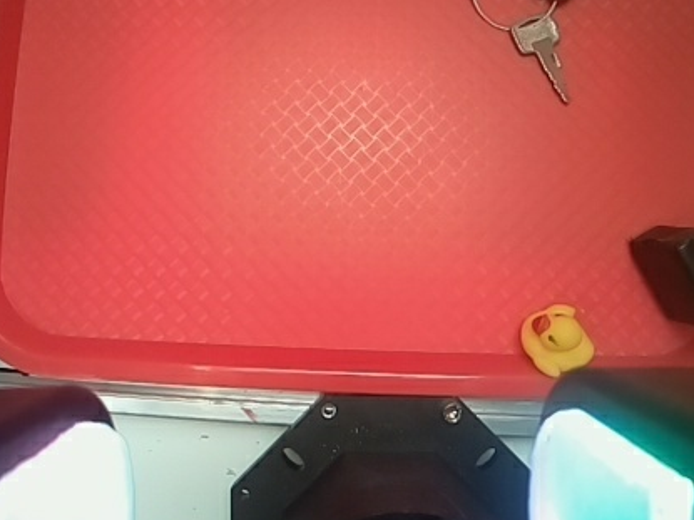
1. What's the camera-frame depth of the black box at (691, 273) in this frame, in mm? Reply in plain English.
The camera depth at the black box at (691, 273) is 251 millimeters.
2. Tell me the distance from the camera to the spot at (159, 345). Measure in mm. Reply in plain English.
The depth of the spot at (159, 345) is 281 millimeters.
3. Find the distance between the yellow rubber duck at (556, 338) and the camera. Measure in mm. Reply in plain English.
In camera coordinates, the yellow rubber duck at (556, 338) has a depth of 278 millimeters.
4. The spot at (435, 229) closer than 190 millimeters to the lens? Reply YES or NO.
NO
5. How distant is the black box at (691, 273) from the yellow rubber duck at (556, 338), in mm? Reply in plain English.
The yellow rubber duck at (556, 338) and the black box at (691, 273) are 68 millimeters apart.
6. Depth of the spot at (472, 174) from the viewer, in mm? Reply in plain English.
The spot at (472, 174) appears at a camera distance of 292 millimeters.
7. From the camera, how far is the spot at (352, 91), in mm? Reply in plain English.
From the viewpoint of this photo, the spot at (352, 91) is 289 millimeters away.
